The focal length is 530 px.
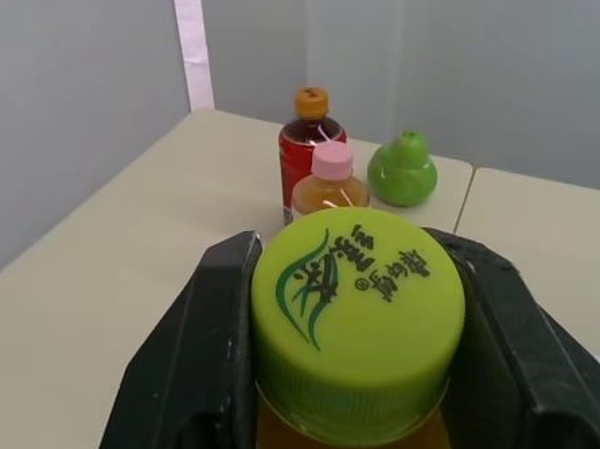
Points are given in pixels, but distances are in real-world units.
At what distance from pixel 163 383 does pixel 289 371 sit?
0.017m

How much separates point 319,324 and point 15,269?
1.723 ft

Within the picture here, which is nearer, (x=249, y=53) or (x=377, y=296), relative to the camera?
(x=377, y=296)

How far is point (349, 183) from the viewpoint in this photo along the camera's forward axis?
1.289 ft

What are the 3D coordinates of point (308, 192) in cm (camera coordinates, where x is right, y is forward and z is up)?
(0.6, 39.3, 2.4)

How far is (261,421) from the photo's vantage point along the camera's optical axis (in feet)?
0.268

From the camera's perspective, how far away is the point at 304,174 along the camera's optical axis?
1.482 ft

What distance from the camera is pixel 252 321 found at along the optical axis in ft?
0.241

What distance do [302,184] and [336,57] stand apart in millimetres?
447

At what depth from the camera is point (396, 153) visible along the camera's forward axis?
50.4 centimetres

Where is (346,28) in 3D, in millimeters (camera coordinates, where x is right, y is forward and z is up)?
(69, 768, 290)

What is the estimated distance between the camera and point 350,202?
39.5 centimetres

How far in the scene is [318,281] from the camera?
7.4 centimetres

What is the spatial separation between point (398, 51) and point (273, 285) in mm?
782

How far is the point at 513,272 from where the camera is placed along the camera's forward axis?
0.251 ft

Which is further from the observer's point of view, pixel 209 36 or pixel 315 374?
pixel 209 36

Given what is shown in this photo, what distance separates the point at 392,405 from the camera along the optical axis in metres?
0.069

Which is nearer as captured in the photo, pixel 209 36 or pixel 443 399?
pixel 443 399

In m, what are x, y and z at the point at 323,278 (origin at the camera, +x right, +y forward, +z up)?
(0.003, 0.075, -0.008)

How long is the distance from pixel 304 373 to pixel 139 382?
0.066 ft

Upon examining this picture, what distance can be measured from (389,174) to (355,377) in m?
0.458
